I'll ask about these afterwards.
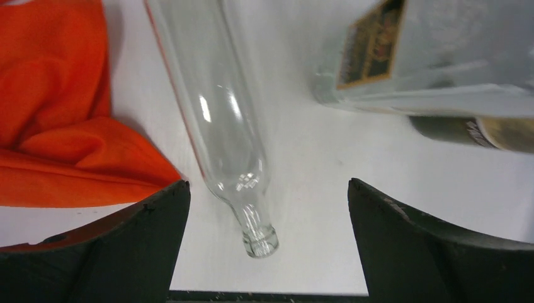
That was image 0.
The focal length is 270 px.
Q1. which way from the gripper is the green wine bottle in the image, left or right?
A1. right

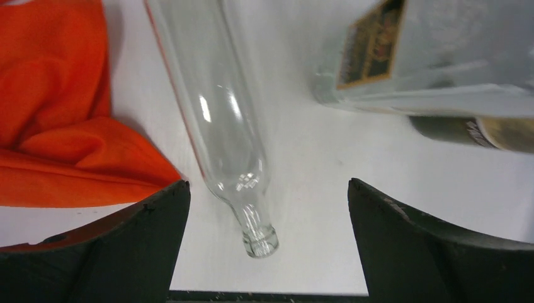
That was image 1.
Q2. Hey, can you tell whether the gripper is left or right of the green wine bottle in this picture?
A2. left

